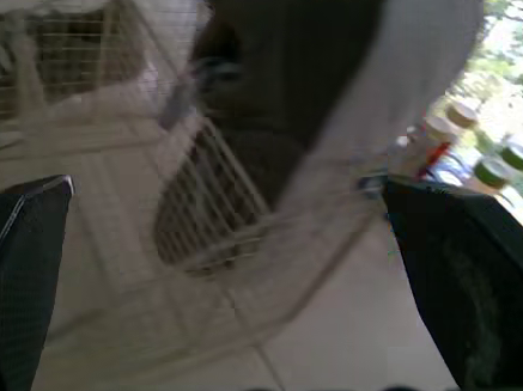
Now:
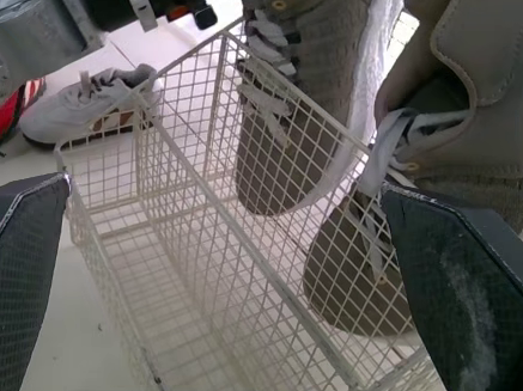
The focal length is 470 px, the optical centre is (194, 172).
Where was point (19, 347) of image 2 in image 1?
on the gripper
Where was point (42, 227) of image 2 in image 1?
on the gripper
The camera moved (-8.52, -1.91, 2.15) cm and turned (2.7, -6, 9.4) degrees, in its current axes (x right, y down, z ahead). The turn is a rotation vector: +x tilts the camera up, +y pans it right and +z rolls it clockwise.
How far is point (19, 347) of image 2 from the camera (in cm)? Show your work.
Match in image 1: it moves with the camera, so can't triangulate
Estimated depth ≈ 7.4 cm
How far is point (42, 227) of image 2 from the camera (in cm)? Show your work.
Match in image 1: it moves with the camera, so can't triangulate
Estimated depth ≈ 8.6 cm
